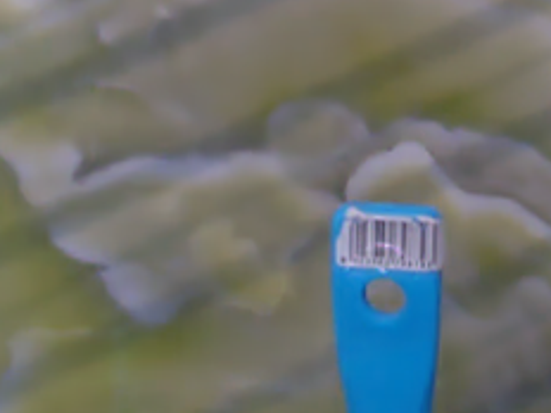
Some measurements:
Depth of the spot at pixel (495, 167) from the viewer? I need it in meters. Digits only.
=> 0.36
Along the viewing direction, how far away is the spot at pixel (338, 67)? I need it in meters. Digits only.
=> 0.36
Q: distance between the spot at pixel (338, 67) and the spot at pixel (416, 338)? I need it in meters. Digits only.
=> 0.21
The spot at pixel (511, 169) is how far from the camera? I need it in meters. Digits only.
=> 0.36
